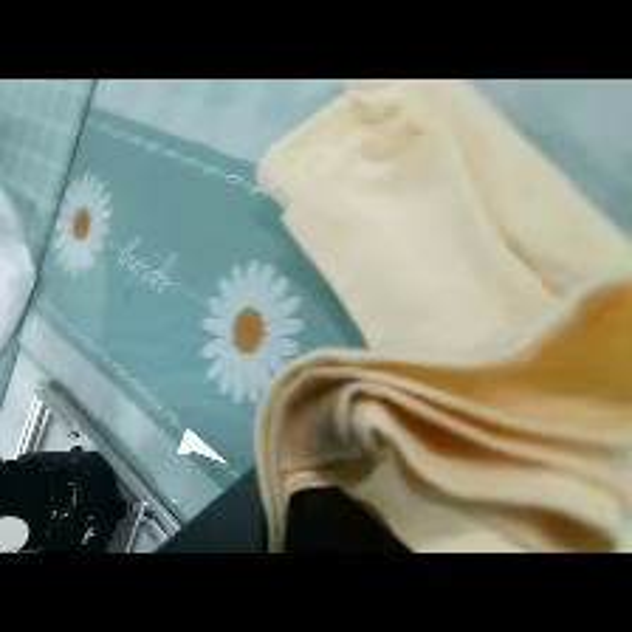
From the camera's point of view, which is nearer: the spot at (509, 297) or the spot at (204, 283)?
The spot at (509, 297)
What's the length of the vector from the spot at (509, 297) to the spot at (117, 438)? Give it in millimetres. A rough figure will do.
444mm
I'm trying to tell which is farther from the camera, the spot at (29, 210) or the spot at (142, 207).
The spot at (29, 210)
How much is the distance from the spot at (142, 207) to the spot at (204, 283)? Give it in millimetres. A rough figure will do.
148mm
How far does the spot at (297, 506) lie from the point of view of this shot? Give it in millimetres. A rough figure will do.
164mm
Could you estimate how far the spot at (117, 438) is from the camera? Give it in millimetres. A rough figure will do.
677mm
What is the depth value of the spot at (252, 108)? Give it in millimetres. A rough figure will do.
588mm
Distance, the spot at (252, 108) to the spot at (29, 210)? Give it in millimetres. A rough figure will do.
436mm
